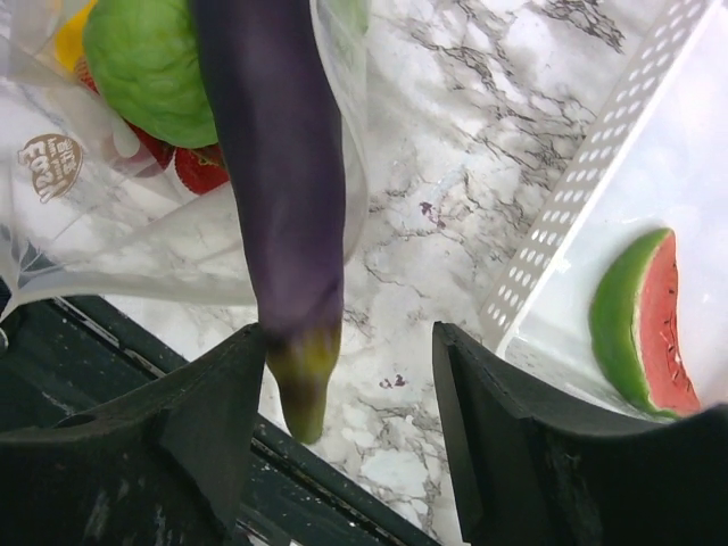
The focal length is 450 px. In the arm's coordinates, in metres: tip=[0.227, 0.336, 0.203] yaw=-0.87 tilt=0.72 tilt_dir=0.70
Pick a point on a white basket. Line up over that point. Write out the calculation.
White basket: at (527, 304)
Where the gripper would land: (361, 266)
Offset right in the picture ≈ 0.095 m
Offset up in the picture ≈ -0.012 m
Picture right, in the arm's axes = (cos(yaw), sin(yaw)) = (cos(-0.87), sin(-0.87)) = (0.645, -0.764)
Picture up, in the arm's axes = (-sin(yaw), cos(yaw)) = (0.764, 0.645)
Move = offset right · picture right + offset up · picture up = 0.095 · (0.645, -0.764) + (-0.012) · (0.764, 0.645) = (0.052, -0.080) m
New position = tip + move = (0.227, 0.336) + (0.052, -0.080) = (0.279, 0.256) m
Distance to move = √(0.052² + (-0.080)²) = 0.095 m
Lined up already (within 0.02 m)? 0.095 ≥ 0.02, so no
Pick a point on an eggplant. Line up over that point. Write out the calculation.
Eggplant: at (276, 114)
Where the gripper would land: (361, 266)
Offset right in the picture ≈ -0.024 m
Offset up in the picture ≈ 0.074 m
Picture right, in the arm's axes = (cos(yaw), sin(yaw)) = (cos(-0.87), sin(-0.87)) = (0.645, -0.764)
Picture up, in the arm's axes = (-sin(yaw), cos(yaw)) = (0.764, 0.645)
Move = offset right · picture right + offset up · picture up = -0.024 · (0.645, -0.764) + 0.074 · (0.764, 0.645) = (0.041, 0.066) m
New position = tip + move = (0.227, 0.336) + (0.041, 0.066) = (0.268, 0.402) m
Distance to move = √(0.041² + 0.066²) = 0.078 m
Lined up already (within 0.02 m)? 0.078 ≥ 0.02, so no
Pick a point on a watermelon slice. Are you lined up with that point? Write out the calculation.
Watermelon slice: at (633, 313)
Where the gripper would land: (361, 266)
Offset right in the picture ≈ 0.183 m
Offset up in the picture ≈ -0.030 m
Picture right, in the arm's axes = (cos(yaw), sin(yaw)) = (cos(-0.87), sin(-0.87)) = (0.645, -0.764)
Picture up, in the arm's axes = (-sin(yaw), cos(yaw)) = (0.764, 0.645)
Move = offset right · picture right + offset up · picture up = 0.183 · (0.645, -0.764) + (-0.030) · (0.764, 0.645) = (0.095, -0.159) m
New position = tip + move = (0.227, 0.336) + (0.095, -0.159) = (0.322, 0.177) m
Distance to move = √(0.095² + (-0.159)²) = 0.185 m
Lined up (within 0.02 m)? 0.185 ≥ 0.02, so no
